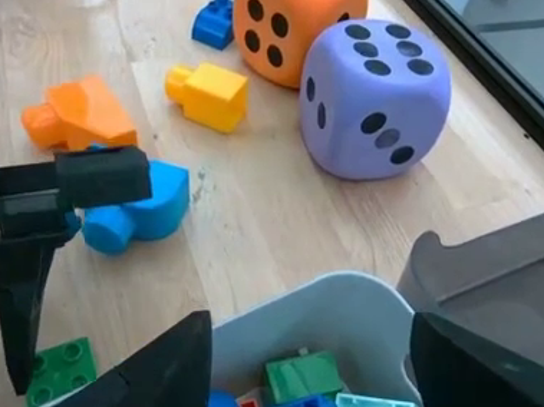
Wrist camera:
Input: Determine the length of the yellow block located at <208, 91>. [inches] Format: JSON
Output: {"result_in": 2.4}
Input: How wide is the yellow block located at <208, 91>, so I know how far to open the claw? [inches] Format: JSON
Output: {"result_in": 1.6}
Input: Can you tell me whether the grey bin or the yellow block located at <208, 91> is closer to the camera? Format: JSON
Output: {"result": "grey bin"}
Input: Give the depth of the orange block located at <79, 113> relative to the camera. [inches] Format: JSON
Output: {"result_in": 11.4}
